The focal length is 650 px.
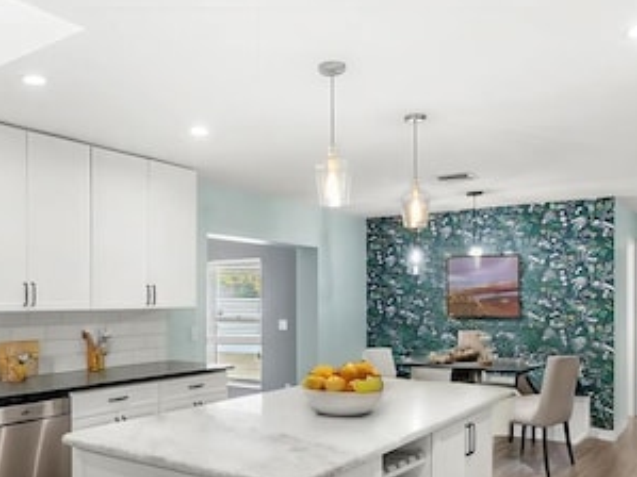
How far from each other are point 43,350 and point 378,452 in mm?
2828

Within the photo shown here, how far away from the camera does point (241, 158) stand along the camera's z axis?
4626 millimetres

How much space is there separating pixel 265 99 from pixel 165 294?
76.5 inches

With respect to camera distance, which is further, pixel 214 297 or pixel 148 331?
pixel 214 297

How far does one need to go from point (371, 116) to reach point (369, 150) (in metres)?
0.80

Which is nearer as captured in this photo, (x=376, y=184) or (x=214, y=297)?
(x=376, y=184)

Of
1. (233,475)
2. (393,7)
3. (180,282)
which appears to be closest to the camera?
(233,475)

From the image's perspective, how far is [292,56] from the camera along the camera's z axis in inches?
107

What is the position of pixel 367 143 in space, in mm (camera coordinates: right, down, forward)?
(294, -592, 4238)

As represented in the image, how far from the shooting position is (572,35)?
2.61m

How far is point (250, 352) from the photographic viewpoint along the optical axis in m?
7.96

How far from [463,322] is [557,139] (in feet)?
11.7

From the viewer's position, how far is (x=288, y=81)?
3.04 m

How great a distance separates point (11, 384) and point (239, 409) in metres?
1.72

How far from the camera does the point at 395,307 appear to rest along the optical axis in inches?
311

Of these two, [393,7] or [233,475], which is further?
[393,7]

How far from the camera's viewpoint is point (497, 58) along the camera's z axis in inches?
112

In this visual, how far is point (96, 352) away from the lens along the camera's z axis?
14.1ft

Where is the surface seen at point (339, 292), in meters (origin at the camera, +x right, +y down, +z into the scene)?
(0.22, 0.65, 7.49)

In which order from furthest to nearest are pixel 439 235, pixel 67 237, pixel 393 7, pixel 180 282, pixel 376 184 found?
1. pixel 439 235
2. pixel 376 184
3. pixel 180 282
4. pixel 67 237
5. pixel 393 7

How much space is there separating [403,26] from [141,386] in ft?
8.75

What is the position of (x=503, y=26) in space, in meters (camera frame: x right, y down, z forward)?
(0.66, -0.76, 2.51)

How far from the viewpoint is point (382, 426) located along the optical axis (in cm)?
238
